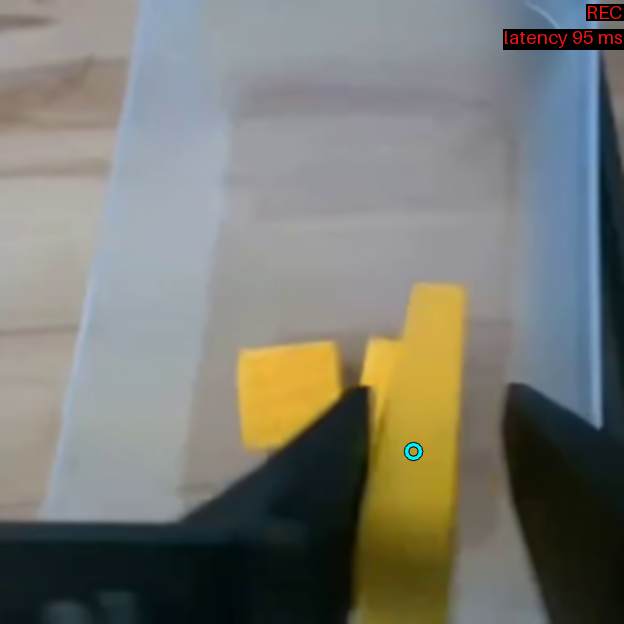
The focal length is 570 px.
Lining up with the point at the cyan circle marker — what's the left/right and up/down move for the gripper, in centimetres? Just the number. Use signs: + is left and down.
0.5, 0.4
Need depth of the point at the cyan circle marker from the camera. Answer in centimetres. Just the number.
10.4
